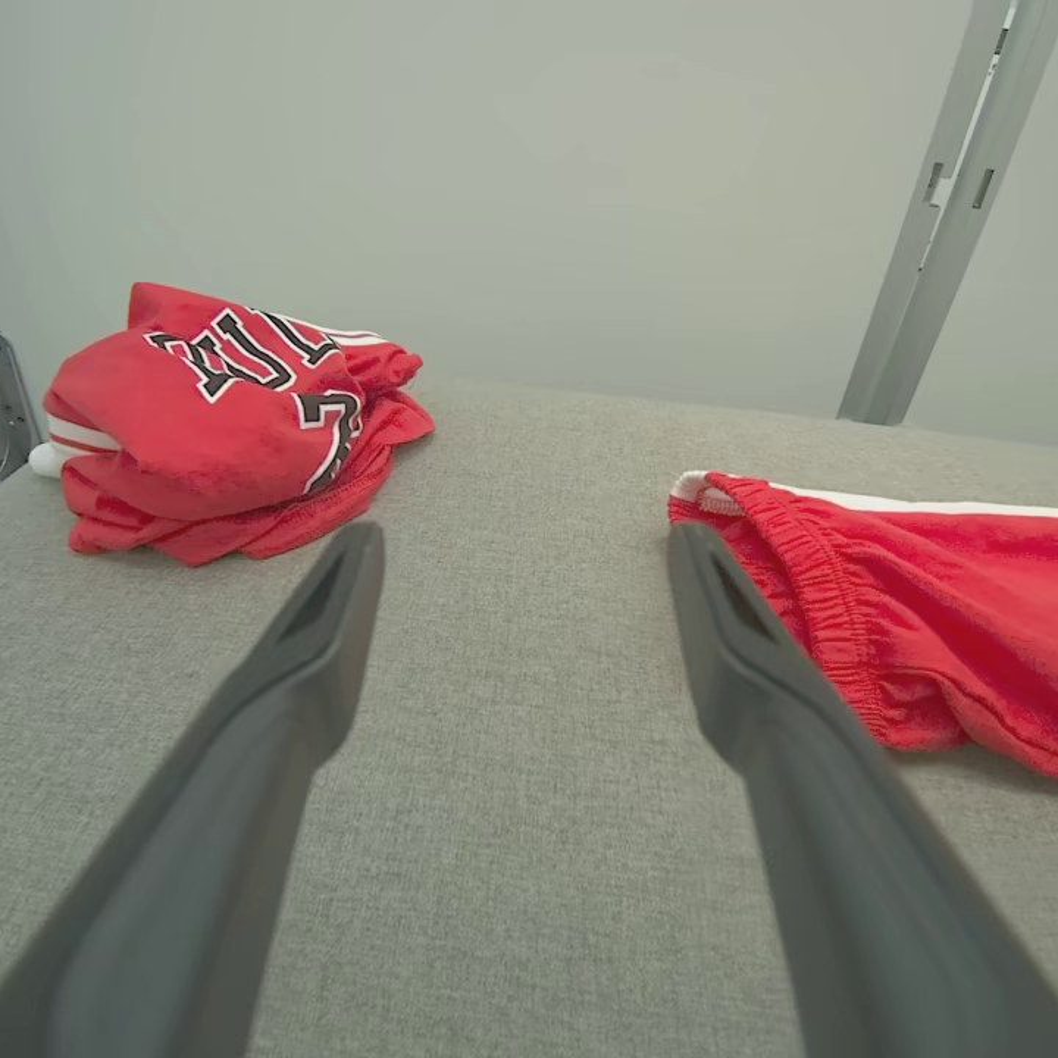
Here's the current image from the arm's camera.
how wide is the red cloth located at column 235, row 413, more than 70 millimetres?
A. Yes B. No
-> A.
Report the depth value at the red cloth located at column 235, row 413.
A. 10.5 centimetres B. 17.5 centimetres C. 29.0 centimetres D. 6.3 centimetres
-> C.
